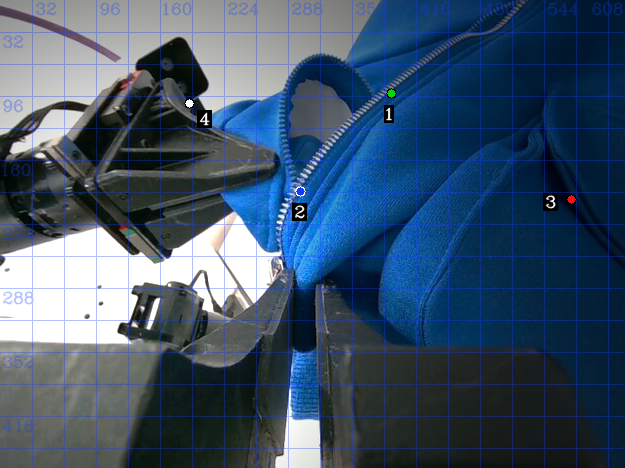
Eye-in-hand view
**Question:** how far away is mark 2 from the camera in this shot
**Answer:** About 5.5 in

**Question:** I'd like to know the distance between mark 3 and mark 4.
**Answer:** About 9.9 in

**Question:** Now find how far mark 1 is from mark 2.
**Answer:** About 2.2 in

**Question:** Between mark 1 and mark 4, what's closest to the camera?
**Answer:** Mark 1

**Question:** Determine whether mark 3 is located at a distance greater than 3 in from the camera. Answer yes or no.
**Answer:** Yes

